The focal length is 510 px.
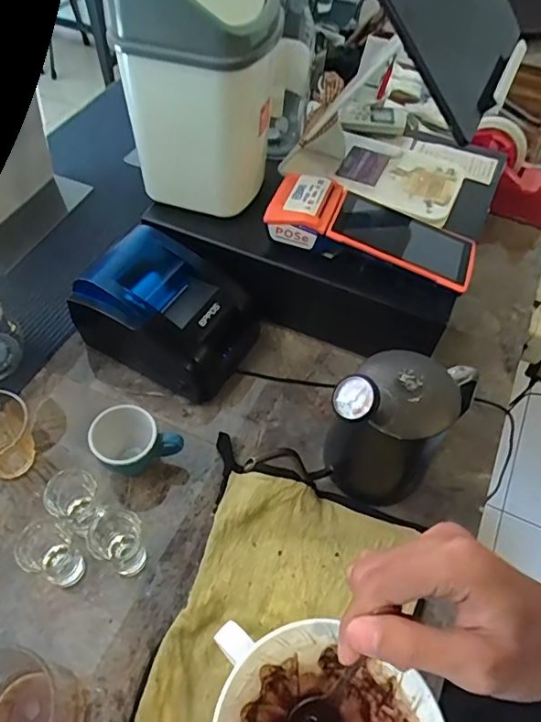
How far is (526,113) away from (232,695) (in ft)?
3.317

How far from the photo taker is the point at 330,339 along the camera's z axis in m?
0.628

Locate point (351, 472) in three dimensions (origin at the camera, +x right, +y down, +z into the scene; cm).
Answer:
(8.2, 11.3, 51.4)

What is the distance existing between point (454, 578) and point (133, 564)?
313 mm

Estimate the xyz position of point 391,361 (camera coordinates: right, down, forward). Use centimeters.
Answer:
(10.4, 0.1, 44.9)

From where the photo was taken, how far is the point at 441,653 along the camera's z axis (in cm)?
22.4

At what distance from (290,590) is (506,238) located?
591 millimetres

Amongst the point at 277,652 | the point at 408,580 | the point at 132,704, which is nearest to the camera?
the point at 408,580

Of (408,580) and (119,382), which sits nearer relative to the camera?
(408,580)

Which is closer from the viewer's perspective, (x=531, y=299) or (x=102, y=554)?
(x=102, y=554)

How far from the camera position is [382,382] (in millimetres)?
431

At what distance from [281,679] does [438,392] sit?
252mm

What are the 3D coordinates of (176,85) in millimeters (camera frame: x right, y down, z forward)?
(-86, -246, 474)

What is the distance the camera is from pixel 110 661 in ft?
1.330

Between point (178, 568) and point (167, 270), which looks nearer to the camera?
point (178, 568)

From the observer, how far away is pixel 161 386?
0.572m

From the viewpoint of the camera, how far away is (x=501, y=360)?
0.638 meters

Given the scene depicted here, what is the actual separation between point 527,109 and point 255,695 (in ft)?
3.356

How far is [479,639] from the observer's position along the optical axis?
22.6cm

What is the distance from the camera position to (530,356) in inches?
27.54

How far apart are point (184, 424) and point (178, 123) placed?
299 mm

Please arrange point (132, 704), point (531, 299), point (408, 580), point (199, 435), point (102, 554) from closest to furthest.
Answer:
1. point (408, 580)
2. point (132, 704)
3. point (102, 554)
4. point (199, 435)
5. point (531, 299)

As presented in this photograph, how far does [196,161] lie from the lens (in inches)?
21.01
